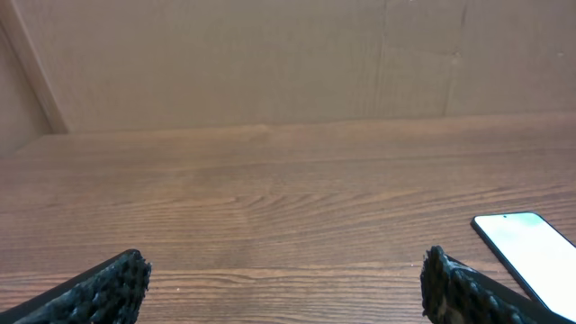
Query: Is the phone sitting left or right of the fingertips?
Result: Right
Query: How far in the gripper's pointing direction does the phone lie beyond the fingertips? (Unit: centimeters)
Result: About 14.9 centimetres
